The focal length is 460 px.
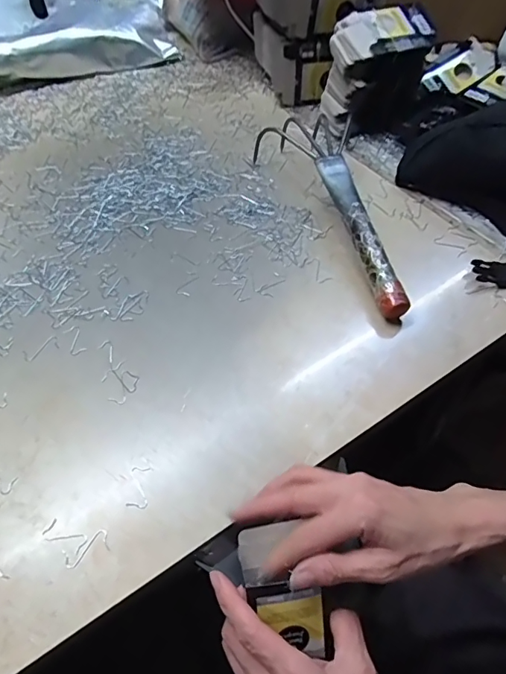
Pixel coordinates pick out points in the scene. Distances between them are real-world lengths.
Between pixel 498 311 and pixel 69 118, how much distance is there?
0.624m

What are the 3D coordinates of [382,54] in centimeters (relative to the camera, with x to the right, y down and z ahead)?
(15.2, -32.4, 59.9)

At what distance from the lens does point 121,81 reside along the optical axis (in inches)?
29.81

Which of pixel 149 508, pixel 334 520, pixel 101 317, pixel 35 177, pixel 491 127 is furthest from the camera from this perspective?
pixel 35 177

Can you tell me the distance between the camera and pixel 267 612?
27.9cm

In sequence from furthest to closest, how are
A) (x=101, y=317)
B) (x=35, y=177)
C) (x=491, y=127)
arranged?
(x=35, y=177)
(x=491, y=127)
(x=101, y=317)

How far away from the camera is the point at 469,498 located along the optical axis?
29.5cm

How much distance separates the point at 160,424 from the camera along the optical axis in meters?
0.391

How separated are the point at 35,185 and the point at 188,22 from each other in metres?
0.406

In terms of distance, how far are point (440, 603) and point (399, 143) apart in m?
0.571

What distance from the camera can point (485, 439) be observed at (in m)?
0.734

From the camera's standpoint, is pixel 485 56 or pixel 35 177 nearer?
pixel 35 177

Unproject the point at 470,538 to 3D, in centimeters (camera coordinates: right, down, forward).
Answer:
(13.9, 13.1, 28.0)

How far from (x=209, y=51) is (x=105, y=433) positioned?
0.665m

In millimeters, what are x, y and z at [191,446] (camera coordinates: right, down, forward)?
(-53, 97, 379)

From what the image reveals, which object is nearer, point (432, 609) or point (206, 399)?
point (206, 399)

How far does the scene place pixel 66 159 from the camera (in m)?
0.631

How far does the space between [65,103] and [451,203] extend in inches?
22.05

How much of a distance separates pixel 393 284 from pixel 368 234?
0.065 meters

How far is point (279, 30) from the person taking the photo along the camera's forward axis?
66.7 cm

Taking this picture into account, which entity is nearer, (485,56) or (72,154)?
(72,154)

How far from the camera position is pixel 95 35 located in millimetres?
743

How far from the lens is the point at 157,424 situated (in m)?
0.391
